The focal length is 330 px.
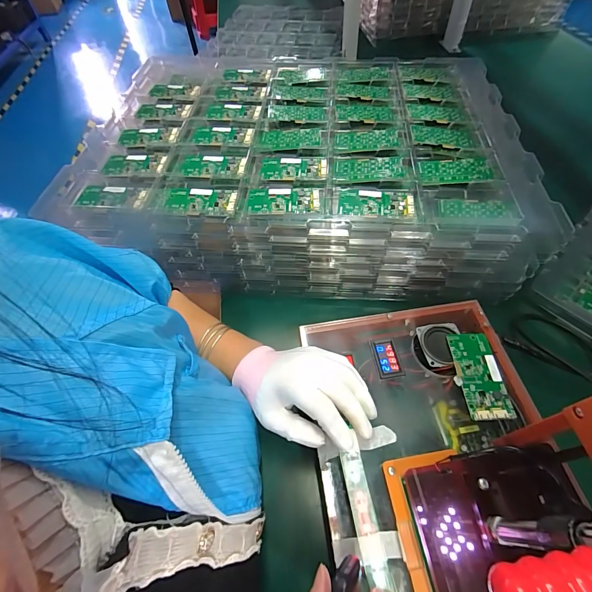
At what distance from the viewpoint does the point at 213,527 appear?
24.0 centimetres

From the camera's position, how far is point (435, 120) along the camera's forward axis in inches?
19.39

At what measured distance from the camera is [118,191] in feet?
1.466

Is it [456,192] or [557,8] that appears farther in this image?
[557,8]

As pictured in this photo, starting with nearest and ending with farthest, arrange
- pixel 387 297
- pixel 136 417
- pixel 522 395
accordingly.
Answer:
pixel 136 417 < pixel 522 395 < pixel 387 297

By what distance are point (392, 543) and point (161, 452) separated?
8.92 inches

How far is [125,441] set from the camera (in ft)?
0.625

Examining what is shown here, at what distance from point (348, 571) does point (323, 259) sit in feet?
1.025

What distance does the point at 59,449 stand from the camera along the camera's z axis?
17.1 centimetres

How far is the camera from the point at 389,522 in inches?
12.05

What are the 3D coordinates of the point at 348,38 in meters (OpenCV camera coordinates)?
(0.194, -0.955, 1.128)

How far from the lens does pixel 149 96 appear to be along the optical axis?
57.9 cm

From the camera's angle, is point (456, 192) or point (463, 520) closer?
point (463, 520)

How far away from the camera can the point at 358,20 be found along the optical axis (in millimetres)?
1057

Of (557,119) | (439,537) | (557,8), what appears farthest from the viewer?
(557,8)

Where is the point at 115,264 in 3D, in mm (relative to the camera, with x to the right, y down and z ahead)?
(-156, -29, 286)

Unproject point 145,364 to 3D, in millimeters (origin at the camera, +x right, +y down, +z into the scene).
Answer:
(-100, 45, 225)

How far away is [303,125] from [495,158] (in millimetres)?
291

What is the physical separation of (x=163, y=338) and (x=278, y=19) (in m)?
1.446

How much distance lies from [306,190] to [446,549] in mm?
397

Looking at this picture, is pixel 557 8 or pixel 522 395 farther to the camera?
pixel 557 8

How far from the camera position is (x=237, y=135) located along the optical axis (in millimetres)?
501

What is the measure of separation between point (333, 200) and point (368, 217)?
5.6 centimetres
